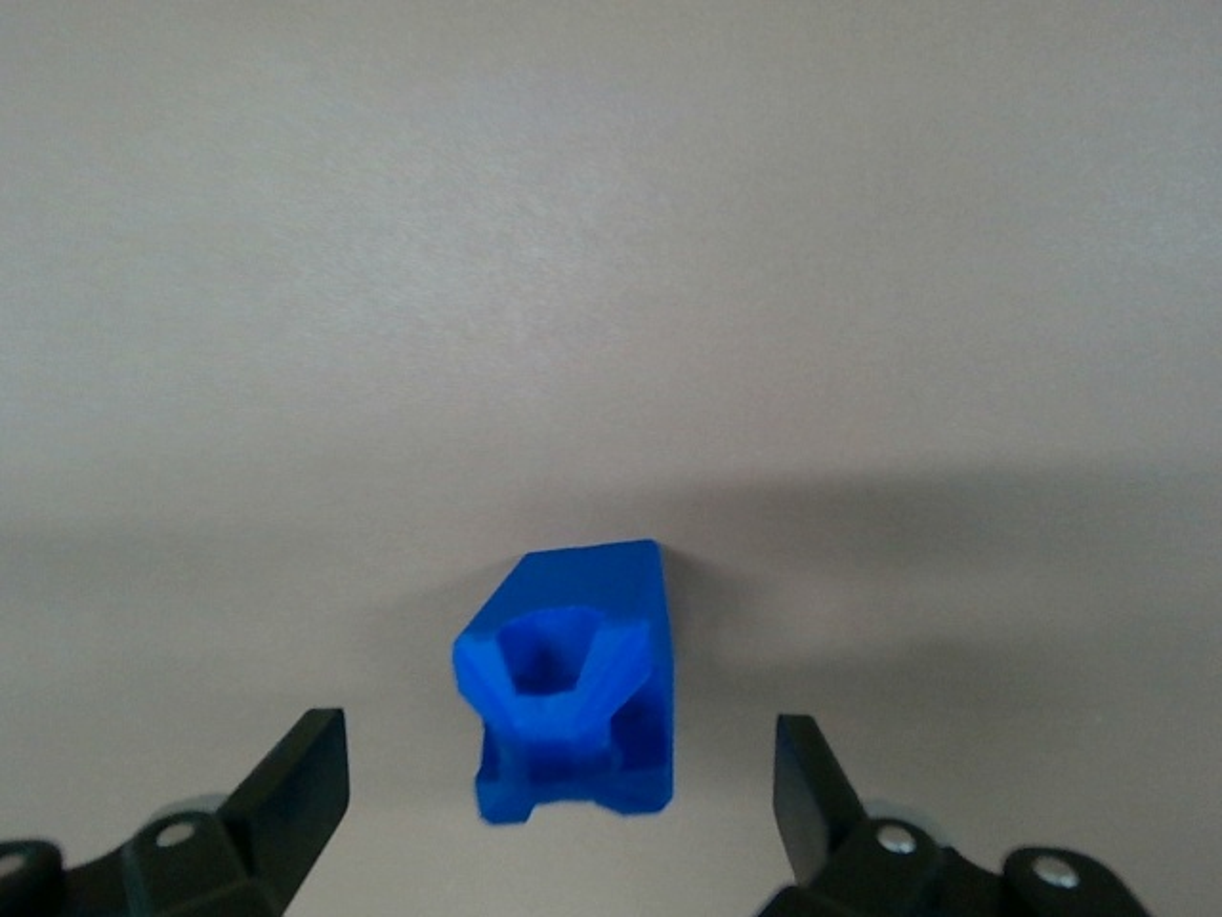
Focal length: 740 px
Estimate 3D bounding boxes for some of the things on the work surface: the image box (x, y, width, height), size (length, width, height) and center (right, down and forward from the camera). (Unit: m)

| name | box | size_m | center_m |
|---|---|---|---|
| blue plastic block | [453, 541, 221, 282] | [0.048, 0.047, 0.089] | [-0.007, 0.052, 0.197] |

